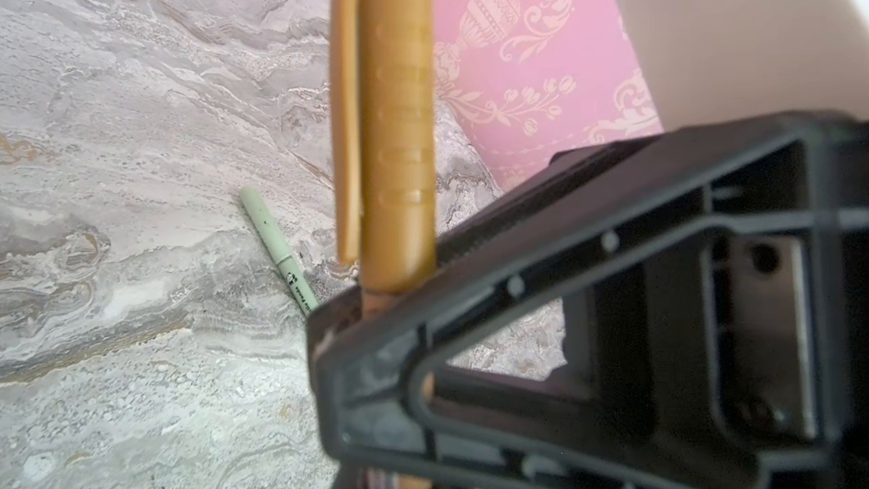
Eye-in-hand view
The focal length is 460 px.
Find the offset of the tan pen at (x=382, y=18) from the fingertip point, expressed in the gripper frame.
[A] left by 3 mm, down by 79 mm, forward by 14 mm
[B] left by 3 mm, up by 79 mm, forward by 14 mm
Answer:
B
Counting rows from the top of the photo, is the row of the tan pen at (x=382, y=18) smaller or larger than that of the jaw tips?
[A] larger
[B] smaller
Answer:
B
